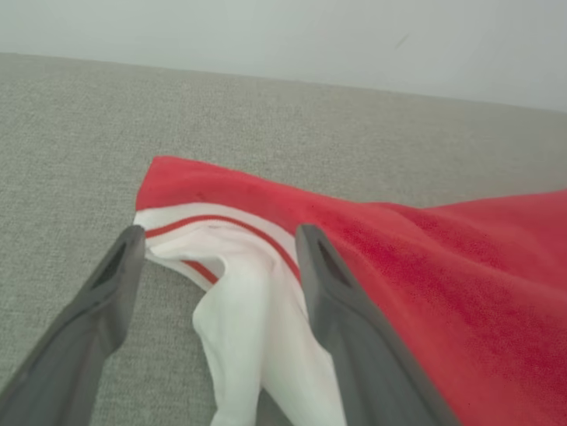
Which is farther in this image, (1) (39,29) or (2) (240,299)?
(1) (39,29)

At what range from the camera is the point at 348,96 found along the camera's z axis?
0.350 meters

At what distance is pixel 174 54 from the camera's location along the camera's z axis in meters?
0.489

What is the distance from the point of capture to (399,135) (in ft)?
1.009

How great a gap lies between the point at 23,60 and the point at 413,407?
387 mm

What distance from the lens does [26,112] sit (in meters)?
0.243

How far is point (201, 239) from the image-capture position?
0.453 ft

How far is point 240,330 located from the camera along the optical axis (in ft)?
0.398

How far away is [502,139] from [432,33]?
237mm

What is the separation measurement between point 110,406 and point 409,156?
0.246 m

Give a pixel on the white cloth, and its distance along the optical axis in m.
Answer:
[246, 295], 0.123 m

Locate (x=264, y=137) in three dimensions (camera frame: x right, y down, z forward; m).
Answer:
(-0.014, -0.053, 0.269)

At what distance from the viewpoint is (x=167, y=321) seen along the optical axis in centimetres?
15.9

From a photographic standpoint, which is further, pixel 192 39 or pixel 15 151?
pixel 192 39

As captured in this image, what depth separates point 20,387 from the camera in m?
0.054

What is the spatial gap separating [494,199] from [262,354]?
0.190 meters

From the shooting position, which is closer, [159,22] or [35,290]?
[35,290]

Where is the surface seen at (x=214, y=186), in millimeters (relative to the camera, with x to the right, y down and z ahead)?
(-27, -10, 146)
